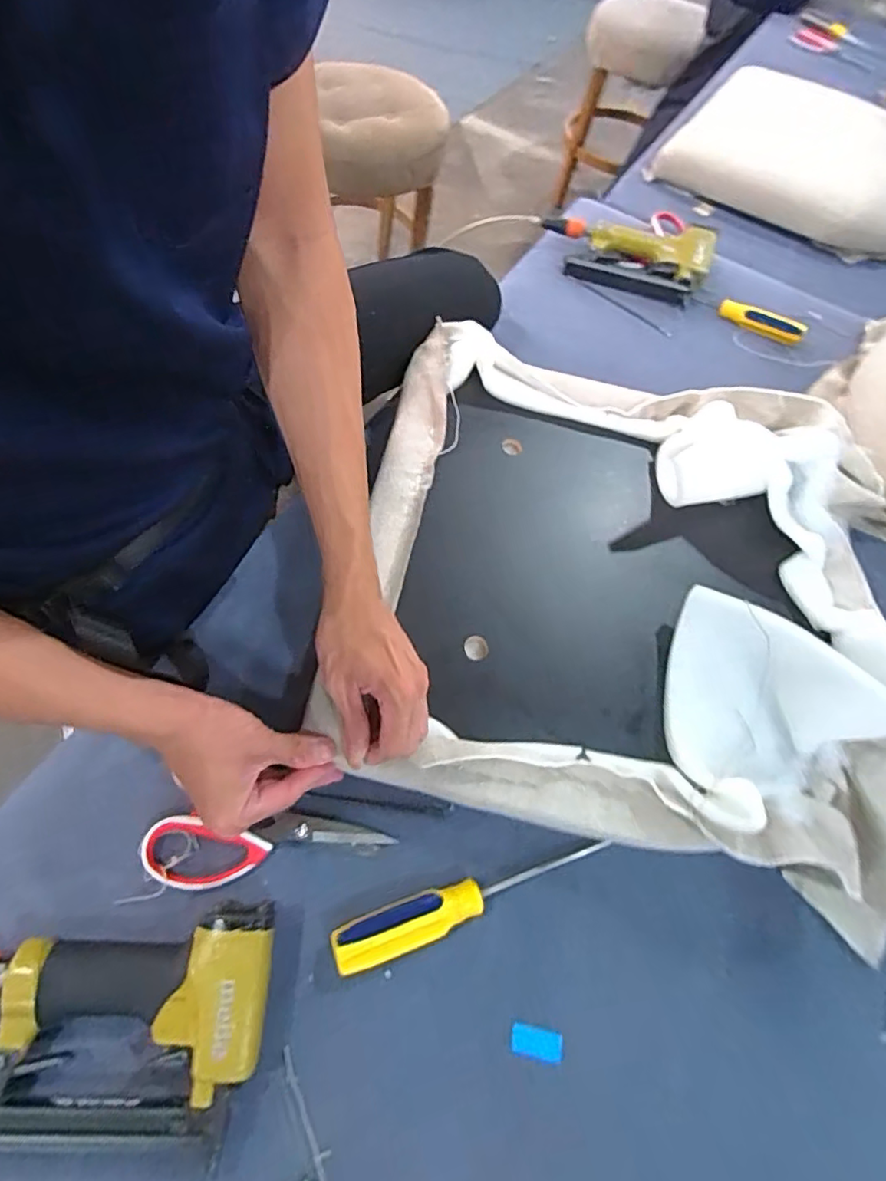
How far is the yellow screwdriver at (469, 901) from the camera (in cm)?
44.5
